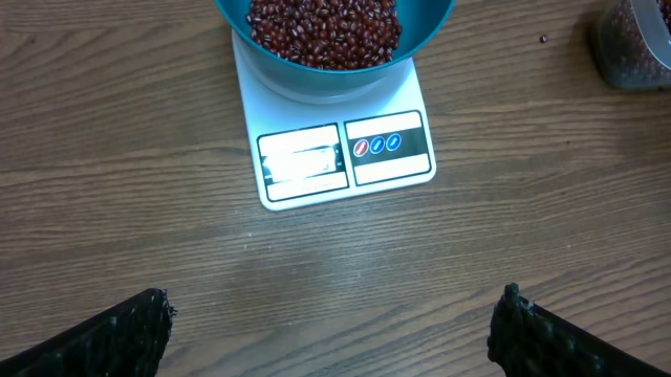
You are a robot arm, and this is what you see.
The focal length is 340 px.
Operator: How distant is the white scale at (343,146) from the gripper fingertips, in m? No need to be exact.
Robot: 0.20
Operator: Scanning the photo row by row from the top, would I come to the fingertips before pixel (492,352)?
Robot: yes
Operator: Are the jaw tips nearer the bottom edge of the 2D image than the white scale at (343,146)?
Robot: yes
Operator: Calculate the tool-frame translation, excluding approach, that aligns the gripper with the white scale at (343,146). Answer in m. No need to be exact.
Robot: 0.01 right, 0.02 down
